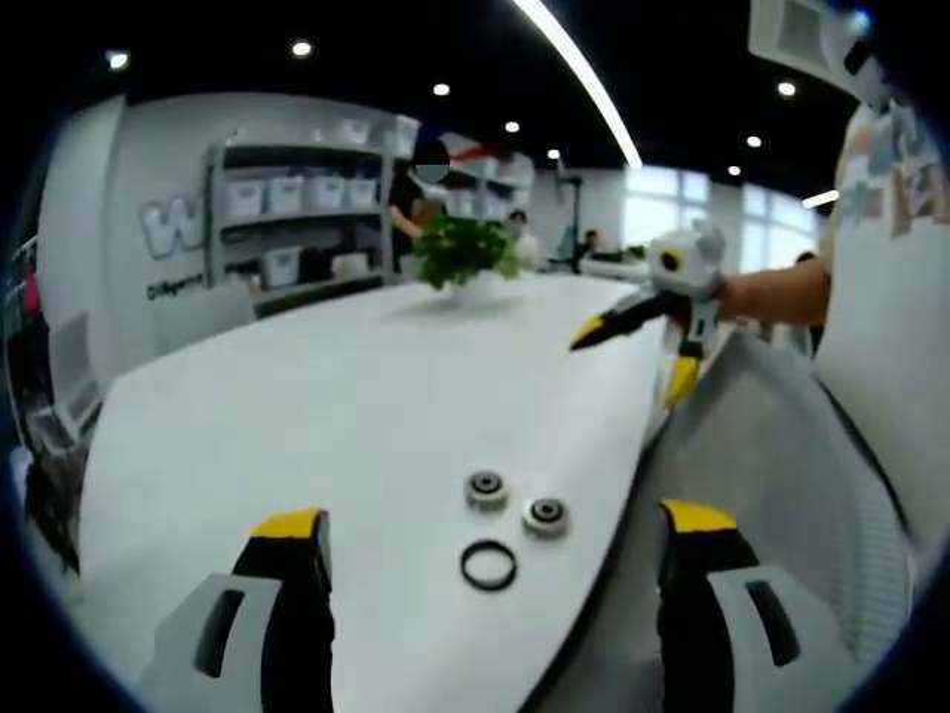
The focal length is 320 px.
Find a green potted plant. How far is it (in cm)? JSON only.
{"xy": [460, 253], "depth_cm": 88.8}
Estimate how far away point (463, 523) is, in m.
0.26
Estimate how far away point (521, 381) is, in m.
0.54
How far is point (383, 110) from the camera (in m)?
2.36
